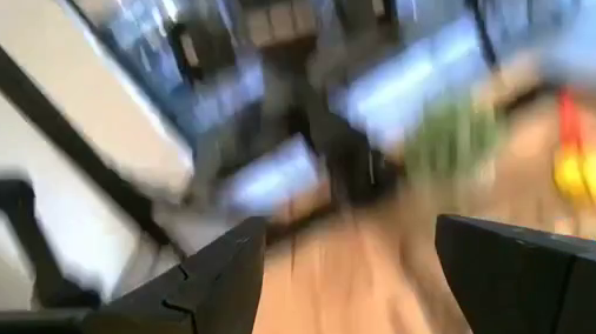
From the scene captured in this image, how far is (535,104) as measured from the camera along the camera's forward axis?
0.633 meters

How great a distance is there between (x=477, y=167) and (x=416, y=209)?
0.481 feet

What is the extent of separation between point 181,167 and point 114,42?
4.053 ft

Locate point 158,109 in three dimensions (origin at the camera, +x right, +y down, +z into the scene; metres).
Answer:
(-1.286, -0.529, 3.571)

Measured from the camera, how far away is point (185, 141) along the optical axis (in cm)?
370.0

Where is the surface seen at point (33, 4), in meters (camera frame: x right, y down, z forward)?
(-2.077, -1.283, 3.056)

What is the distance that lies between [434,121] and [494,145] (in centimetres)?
8.2

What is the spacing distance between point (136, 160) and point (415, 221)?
10.842 ft

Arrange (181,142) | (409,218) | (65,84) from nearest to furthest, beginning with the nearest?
(409,218)
(65,84)
(181,142)

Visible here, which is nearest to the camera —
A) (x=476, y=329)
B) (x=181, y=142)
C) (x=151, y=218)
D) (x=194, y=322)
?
(x=194, y=322)

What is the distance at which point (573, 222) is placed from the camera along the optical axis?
417 millimetres

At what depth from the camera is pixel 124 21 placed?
10.907ft

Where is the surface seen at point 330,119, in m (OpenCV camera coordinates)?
(0.055, -0.080, 0.635)

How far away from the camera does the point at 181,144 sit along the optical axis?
12.052 ft

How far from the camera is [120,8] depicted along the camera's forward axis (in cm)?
328.6

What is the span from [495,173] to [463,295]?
46.7cm

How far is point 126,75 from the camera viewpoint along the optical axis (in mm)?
3441

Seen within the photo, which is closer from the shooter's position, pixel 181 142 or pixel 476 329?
pixel 476 329

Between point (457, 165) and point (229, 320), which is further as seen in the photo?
point (457, 165)

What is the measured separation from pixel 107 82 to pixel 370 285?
3424 millimetres

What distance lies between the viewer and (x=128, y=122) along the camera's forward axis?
3.420 meters

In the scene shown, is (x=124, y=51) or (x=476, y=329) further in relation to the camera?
(x=124, y=51)

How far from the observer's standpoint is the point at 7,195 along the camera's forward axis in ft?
2.488
